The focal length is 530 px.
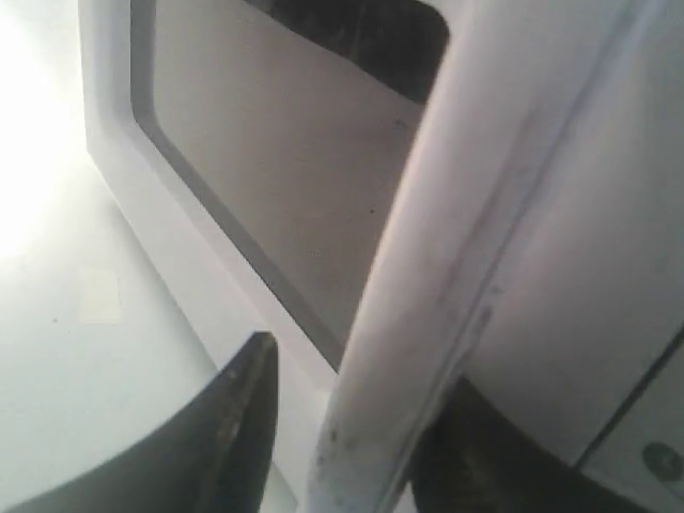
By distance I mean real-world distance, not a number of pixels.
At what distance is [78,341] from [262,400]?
0.671ft

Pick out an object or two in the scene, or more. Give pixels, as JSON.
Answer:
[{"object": "handle", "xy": [428, 268]}]

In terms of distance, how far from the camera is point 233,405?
0.08m

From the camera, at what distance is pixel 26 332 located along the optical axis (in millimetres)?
255

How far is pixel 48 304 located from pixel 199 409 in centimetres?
22.9

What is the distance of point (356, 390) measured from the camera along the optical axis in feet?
0.30

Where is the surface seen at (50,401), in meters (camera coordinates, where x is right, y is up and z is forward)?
(-0.124, -0.071, 0.228)

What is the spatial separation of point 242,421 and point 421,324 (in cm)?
3.2

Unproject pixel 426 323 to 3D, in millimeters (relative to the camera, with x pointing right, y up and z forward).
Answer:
(13, -14, 82)

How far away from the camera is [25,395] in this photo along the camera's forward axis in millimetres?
228

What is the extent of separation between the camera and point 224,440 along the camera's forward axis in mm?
75

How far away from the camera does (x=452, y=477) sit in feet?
0.22

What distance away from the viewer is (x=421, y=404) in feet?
0.28

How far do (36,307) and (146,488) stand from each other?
0.805 ft

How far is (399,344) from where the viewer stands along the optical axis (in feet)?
0.28
